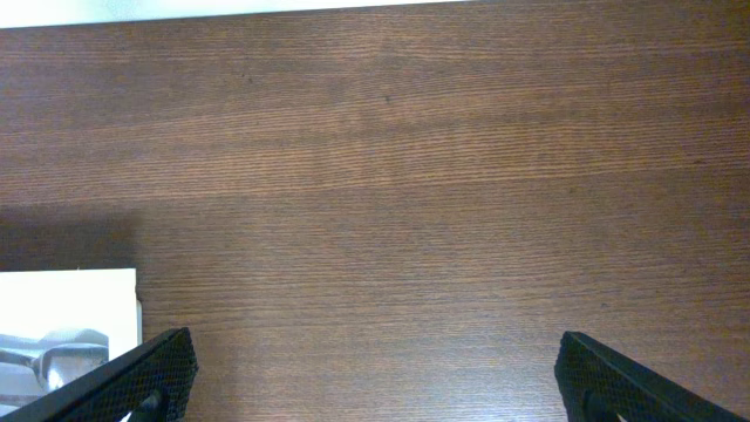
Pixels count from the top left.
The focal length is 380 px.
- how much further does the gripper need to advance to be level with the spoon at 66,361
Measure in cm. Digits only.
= 13.5
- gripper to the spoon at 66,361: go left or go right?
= left
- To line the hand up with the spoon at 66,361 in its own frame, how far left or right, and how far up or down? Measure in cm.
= 22.9 left; 14.9 down
